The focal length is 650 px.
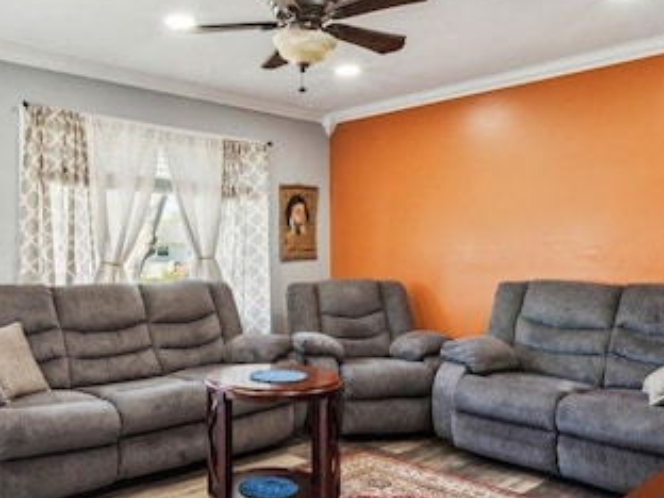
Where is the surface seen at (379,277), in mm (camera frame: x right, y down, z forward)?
(365, 240, 5573)

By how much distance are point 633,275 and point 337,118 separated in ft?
8.76

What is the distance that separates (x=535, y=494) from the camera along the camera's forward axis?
3514 millimetres

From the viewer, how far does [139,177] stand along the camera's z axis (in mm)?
4403

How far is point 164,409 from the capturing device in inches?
130

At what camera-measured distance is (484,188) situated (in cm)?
496

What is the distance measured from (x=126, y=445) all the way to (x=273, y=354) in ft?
4.32

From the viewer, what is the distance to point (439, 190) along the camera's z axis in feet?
17.0

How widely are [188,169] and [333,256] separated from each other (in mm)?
1742

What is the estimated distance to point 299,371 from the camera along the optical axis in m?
3.10

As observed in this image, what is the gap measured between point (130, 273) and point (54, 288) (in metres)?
0.76

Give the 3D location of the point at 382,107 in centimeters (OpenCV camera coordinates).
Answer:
(38, -117, 549)

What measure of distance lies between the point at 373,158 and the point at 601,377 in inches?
97.1

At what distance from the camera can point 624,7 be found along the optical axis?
3646mm

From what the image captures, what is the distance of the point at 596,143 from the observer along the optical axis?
4.48m

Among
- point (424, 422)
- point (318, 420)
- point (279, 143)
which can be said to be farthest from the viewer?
point (279, 143)

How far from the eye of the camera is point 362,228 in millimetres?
5707

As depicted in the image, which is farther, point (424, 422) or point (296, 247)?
point (296, 247)

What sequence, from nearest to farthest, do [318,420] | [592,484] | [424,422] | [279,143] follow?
[318,420] < [592,484] < [424,422] < [279,143]

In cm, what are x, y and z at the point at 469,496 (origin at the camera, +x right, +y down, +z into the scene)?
(65, 123, 337)

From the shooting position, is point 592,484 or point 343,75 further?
point 343,75

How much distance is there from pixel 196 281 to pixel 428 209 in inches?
75.9

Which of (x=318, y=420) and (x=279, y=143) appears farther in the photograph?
(x=279, y=143)
